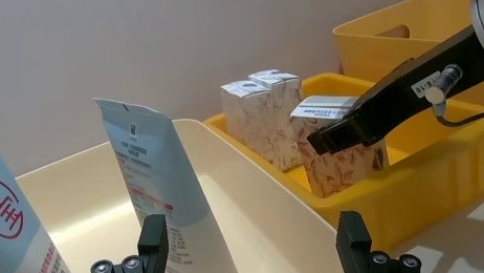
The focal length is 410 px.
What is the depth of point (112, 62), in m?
0.441
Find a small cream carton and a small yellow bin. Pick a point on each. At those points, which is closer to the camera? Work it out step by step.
Small cream carton: at (283, 84), depth: about 41.9 cm
Small yellow bin: at (439, 169), depth: about 30.2 cm
Compare the depths: 30.2 < 41.9
Closer: small yellow bin
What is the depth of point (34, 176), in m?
0.440
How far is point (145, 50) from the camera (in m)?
0.451
